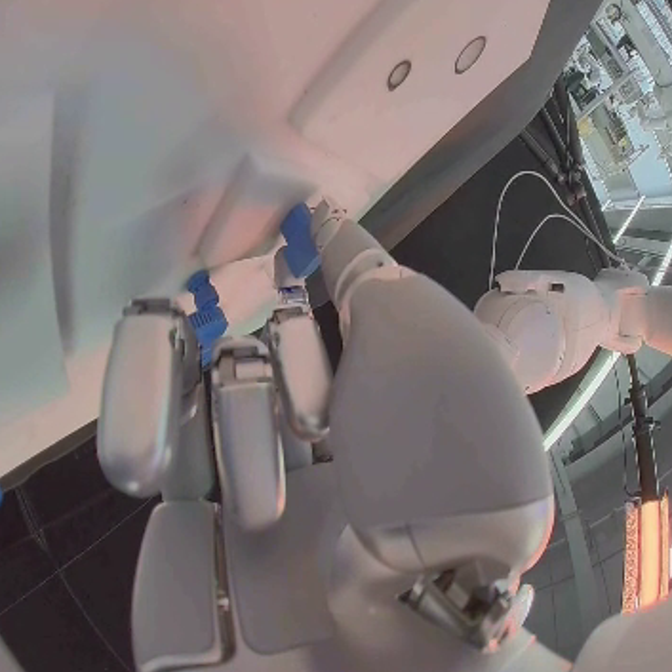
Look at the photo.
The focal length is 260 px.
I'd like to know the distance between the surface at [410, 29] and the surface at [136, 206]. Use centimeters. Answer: 10.6
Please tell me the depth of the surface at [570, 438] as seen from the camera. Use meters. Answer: 2.077
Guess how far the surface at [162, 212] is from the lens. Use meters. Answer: 0.076
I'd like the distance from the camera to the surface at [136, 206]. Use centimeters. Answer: 6.5
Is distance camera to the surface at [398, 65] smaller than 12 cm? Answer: Yes
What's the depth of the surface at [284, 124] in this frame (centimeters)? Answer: 8.3
